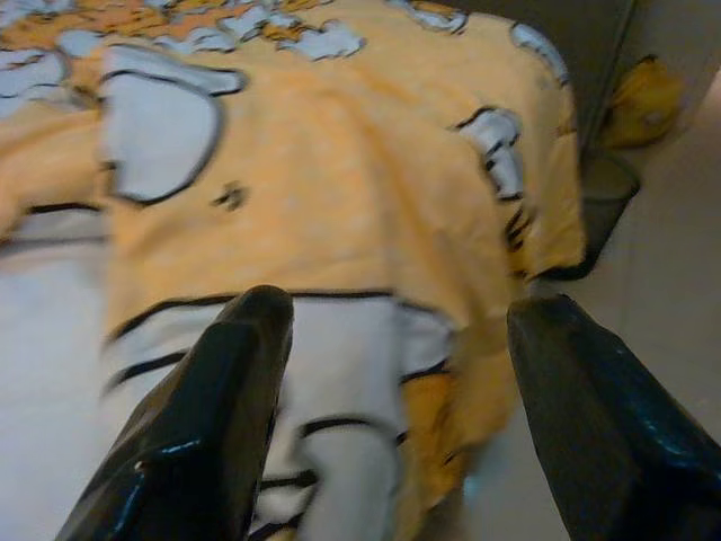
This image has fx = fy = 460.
I'd like to know the distance between the spot at (107, 122) and the spot at (239, 391). Give it in mm. Reply in plain English. -> Estimated: 327 mm.
Which of these two is further from the camera: the spot at (223, 124), the spot at (183, 311)? Reply in plain English. -> The spot at (223, 124) is more distant.
Find the distance between the spot at (107, 122) and the camera. Give it in mm. Reply in plain English. -> I'd estimate 323 mm.
